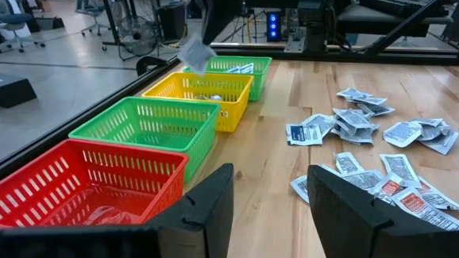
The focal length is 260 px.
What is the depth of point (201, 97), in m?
0.484
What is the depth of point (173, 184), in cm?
23.1
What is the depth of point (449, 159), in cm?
33.0
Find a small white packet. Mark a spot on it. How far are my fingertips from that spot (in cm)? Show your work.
Where the fingertips would meet: at (273, 175), depth ≈ 11.0 cm
Small white packet: at (196, 52), depth ≈ 39.6 cm
Ahead = object depth - fingertip depth = 39.6 - 11.0 = 28.6 cm
Right of the fingertips ≈ -9.2 cm
Down from the fingertips ≈ -13.8 cm
Distance = √(ahead² + right² + down²) = √(28.6² + (-9.2)² + (-13.8)²) = 33.1 cm
